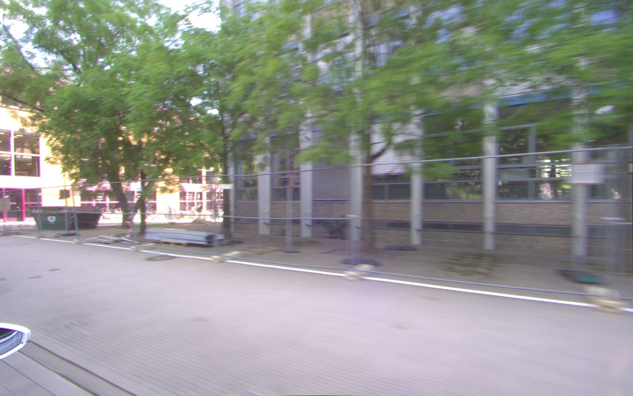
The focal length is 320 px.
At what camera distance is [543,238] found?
11414 mm

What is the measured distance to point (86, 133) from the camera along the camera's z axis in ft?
35.8

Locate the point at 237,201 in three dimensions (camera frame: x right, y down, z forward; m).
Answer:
(-4.68, -0.12, 19.08)

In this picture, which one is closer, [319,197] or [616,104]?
[616,104]

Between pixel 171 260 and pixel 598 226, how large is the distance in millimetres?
13167

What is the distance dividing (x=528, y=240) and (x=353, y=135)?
8356mm

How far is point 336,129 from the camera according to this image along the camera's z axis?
23.1 ft

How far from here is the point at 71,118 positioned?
1118 cm

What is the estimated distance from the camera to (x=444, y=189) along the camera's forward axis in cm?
1322

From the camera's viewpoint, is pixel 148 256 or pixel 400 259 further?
pixel 148 256

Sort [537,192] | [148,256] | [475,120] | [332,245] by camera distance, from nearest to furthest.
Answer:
[475,120] → [148,256] → [332,245] → [537,192]

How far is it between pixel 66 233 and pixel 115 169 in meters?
3.53

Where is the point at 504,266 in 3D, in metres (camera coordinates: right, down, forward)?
(4.05, 1.29, 7.00)

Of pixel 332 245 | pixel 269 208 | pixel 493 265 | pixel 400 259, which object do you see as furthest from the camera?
pixel 269 208

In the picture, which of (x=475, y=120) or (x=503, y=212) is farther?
(x=503, y=212)

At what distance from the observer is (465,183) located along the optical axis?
12836mm

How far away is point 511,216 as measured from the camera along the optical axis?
1190 cm

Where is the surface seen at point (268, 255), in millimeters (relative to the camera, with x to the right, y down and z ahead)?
(-1247, 1287, 8403)

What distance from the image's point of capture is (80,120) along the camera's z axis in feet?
35.5

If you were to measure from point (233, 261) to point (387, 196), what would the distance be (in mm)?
8586

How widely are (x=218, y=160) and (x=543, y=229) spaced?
1135 centimetres

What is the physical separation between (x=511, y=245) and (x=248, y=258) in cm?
968

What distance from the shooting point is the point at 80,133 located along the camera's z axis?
10.9m
